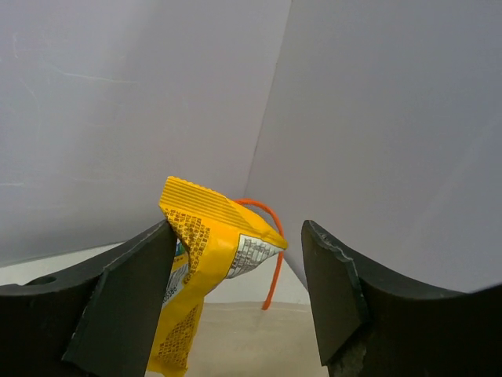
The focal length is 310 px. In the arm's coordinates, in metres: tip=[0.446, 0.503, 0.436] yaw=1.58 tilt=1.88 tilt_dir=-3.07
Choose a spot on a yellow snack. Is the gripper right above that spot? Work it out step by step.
Yellow snack: pixel (227, 239)
Going straight down, the gripper lands at: (238, 227)
Offset right in the picture ≈ -0.004 m
Offset up in the picture ≈ -0.011 m
Picture right, in the arm's axes = (cos(yaw), sin(yaw)) = (cos(1.58), sin(1.58)) = (-0.009, 1.000)
Picture up, in the arm's axes = (-sin(yaw), cos(yaw)) = (-1.000, -0.009)
Move = offset right × picture right + offset up × picture up = -0.004 × (-0.009, 1.000) + (-0.011) × (-1.000, -0.009) = (0.011, -0.004) m
Goal = tip + move = (0.446, 0.503) + (0.011, -0.004) = (0.457, 0.499) m
Distance to move = √(0.011² + (-0.004)²) = 0.012 m
Lined up (within 0.02 m)? 0.012 < 0.02, so yes
